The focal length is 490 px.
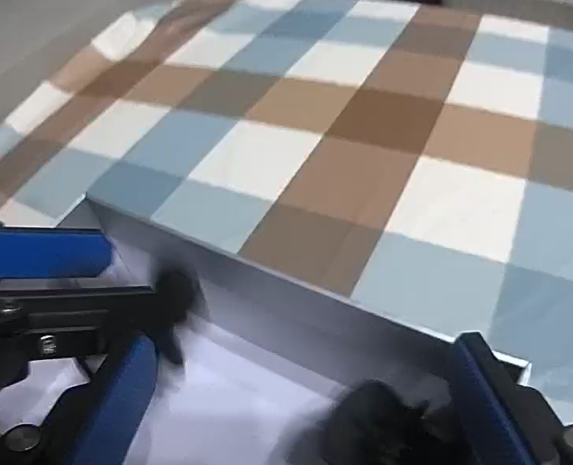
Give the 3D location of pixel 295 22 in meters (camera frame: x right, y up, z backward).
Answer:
(0.007, 0.198, -0.431)

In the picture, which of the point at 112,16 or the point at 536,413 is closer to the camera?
the point at 536,413

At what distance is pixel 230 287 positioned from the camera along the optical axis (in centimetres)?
17.6

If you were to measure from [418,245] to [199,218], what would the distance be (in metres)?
0.12

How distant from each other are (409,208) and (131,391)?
18.5 cm

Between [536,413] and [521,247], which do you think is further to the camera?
[521,247]

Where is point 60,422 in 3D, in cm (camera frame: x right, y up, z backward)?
(-4.1, -3.5, -7.8)

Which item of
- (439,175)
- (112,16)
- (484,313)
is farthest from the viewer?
(112,16)

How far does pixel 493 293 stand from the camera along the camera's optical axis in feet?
0.67

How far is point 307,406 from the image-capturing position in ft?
0.60

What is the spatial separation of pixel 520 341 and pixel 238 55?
325 millimetres

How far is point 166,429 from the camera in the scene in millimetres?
184

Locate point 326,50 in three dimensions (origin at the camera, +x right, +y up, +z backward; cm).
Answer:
(3.3, 15.0, -38.2)

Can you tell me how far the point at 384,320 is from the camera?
0.14 m

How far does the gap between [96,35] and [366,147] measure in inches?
13.09

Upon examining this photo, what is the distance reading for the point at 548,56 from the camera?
13.24 inches

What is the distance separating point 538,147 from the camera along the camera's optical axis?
0.867ft

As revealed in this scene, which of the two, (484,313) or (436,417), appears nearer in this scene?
(436,417)

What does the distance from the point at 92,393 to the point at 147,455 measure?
108 mm

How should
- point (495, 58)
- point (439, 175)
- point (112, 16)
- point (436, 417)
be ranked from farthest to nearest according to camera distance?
point (112, 16) → point (495, 58) → point (439, 175) → point (436, 417)

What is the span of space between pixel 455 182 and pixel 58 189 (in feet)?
0.84

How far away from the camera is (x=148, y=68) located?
0.41 m

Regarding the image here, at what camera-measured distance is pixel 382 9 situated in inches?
16.93
